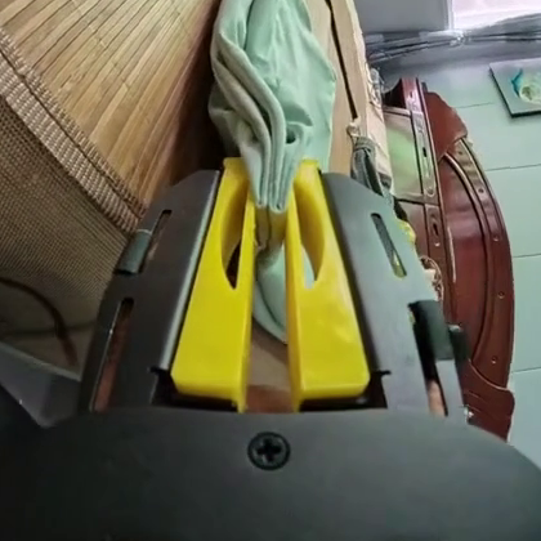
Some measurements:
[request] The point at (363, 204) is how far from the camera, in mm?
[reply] 102 mm
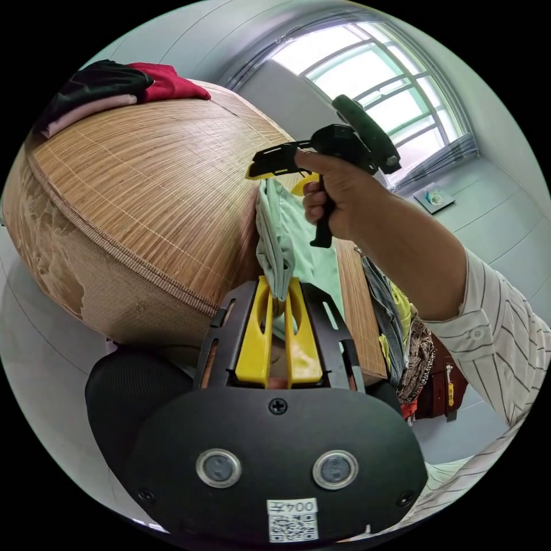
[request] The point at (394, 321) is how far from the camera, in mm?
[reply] 676 mm
